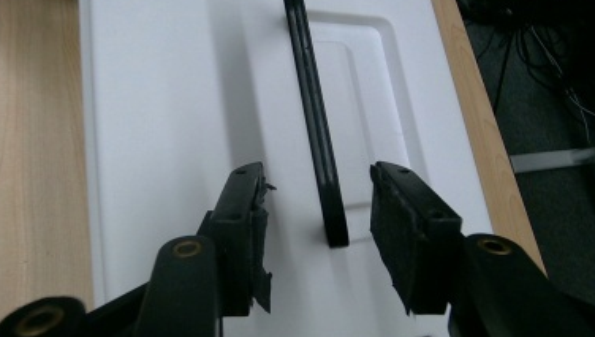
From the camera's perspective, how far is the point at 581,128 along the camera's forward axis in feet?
5.16

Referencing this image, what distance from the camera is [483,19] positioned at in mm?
1488

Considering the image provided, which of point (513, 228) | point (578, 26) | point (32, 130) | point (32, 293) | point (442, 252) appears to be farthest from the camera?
point (578, 26)

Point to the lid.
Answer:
(151,95)

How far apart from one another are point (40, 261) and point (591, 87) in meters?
2.18

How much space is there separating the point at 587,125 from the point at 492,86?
0.56 meters

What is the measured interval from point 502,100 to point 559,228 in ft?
1.82

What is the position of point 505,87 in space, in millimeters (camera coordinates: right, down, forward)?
(876, -340, 1460)

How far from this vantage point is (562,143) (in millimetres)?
1505

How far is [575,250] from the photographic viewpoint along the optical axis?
138.0cm

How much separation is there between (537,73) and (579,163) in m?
0.43

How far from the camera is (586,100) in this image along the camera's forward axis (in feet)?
5.35

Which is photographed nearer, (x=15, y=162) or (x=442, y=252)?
(x=442, y=252)

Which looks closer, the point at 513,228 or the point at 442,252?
the point at 442,252

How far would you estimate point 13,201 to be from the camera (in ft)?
0.75

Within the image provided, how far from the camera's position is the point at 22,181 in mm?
233

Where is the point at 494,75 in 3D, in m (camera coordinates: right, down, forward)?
(0.824, -0.391, 1.450)

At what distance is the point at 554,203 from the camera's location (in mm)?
1402

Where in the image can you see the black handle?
[314, 111]
